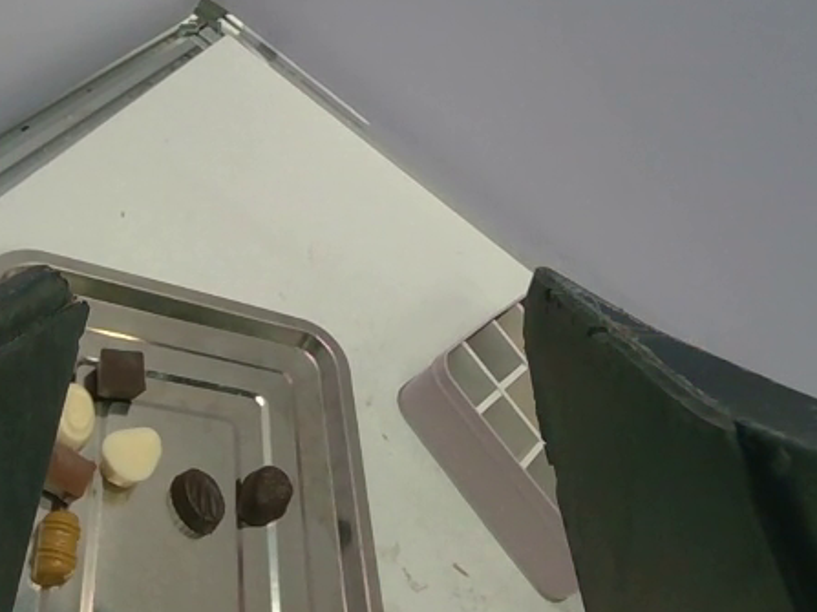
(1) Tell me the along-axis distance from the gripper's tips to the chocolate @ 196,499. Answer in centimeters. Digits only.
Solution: 6.3
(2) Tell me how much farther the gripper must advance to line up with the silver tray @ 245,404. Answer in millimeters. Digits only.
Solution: 136
